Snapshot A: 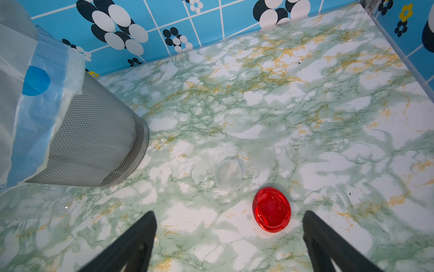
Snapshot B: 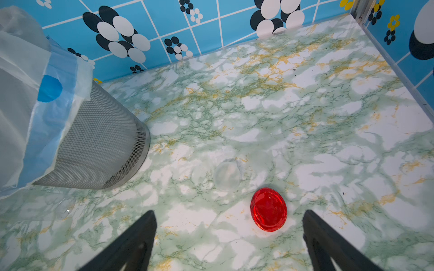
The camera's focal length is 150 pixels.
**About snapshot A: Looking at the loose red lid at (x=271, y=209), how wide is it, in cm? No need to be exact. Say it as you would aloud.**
six centimetres

